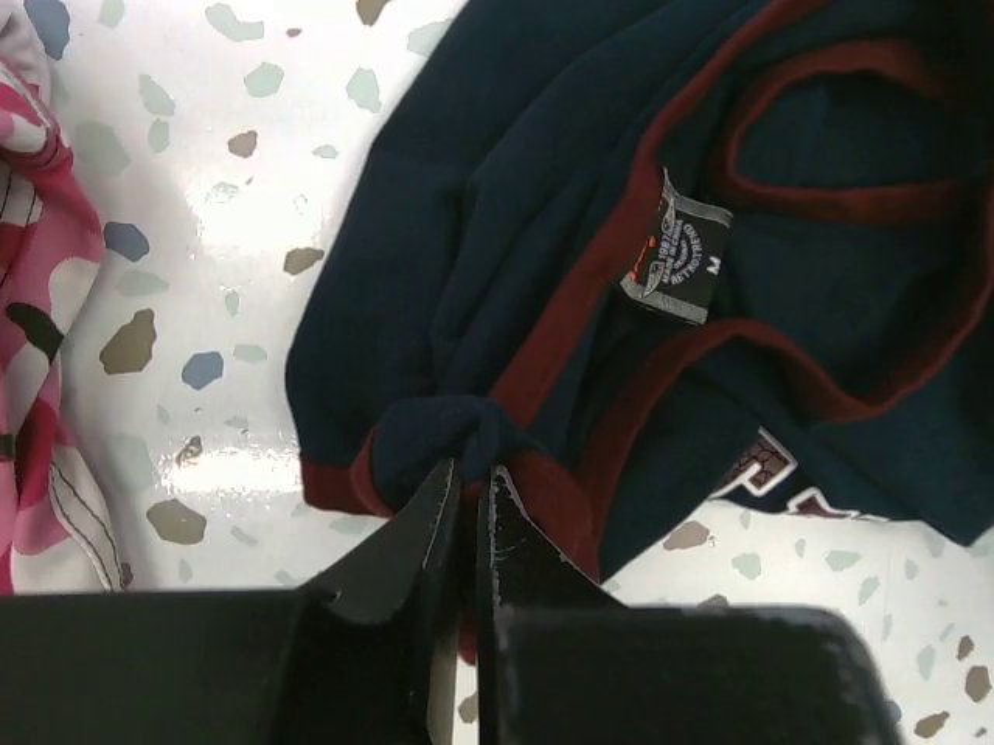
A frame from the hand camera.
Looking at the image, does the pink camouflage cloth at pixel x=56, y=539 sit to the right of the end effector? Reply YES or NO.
NO
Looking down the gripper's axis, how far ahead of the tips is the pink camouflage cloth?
0.4 inches more.
